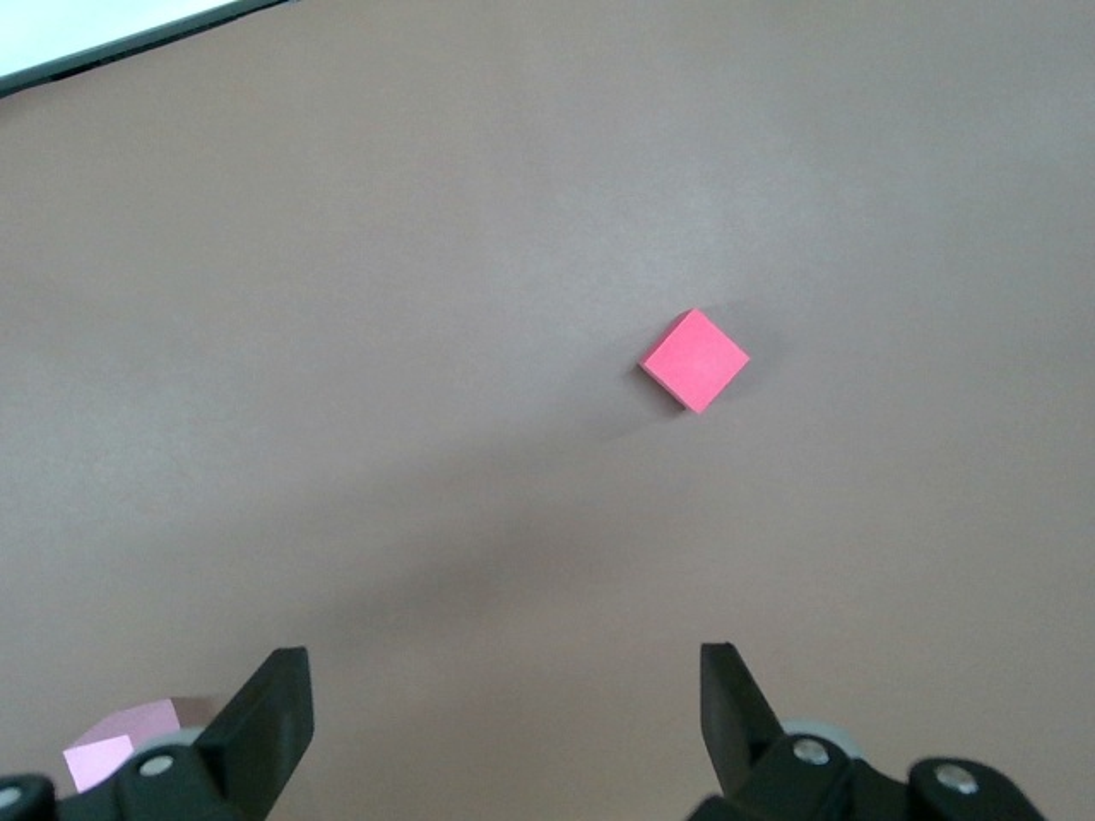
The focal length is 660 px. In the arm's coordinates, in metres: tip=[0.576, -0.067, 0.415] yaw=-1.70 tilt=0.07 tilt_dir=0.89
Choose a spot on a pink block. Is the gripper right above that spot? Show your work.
Pink block: at (693, 360)
Where the gripper would land: (562, 442)
Gap right in the image ≈ 0.104 m
Gap up in the image ≈ 0.070 m
Image right, in the arm's axes = (cos(yaw), sin(yaw)) = (cos(-1.70), sin(-1.70)) = (-0.129, -0.992)
Image up, in the arm's axes = (-sin(yaw), cos(yaw)) = (0.992, -0.129)
Move = gap right × image right + gap up × image up = 0.104 × (-0.129, -0.992) + 0.070 × (0.992, -0.129) = (0.056, -0.112) m
Target = tip + move = (0.576, -0.067) + (0.056, -0.112) = (0.632, -0.179) m
Distance to move = √(0.056² + (-0.112)²) = 0.125 m
Lined up (within 0.02 m)? 0.125 ≥ 0.02, so no
